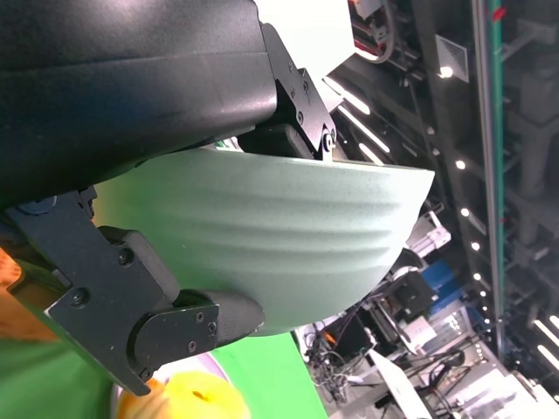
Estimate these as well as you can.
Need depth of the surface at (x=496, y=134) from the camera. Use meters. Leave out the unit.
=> 4.05
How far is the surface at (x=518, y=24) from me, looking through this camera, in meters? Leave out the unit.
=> 3.10
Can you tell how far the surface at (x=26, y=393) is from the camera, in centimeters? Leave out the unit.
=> 27
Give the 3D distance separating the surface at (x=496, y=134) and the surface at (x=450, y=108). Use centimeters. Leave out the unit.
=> 72
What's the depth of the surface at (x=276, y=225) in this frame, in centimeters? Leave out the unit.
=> 12
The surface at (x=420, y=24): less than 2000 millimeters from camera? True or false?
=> false
